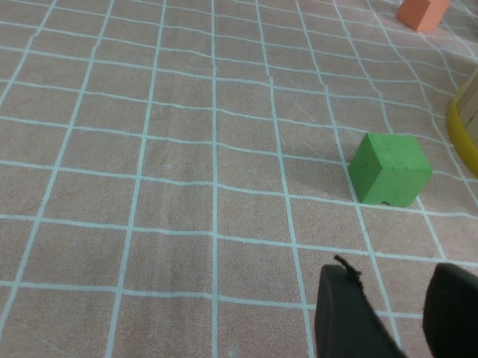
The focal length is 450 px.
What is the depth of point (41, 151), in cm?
27.1
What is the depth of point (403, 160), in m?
0.268
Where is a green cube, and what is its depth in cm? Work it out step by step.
Pixel: (390, 169)
Edge pixels: (348, 166), (432, 173)
Size in pixels = √((432 − 348)² + (173 − 166)²) = 84 px
Real size ≈ 5.2 cm
Depth = focal length × real size ÷ size in pixels = 450 × 5.2 ÷ 84 = 27.9 cm
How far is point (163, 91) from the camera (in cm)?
33.5
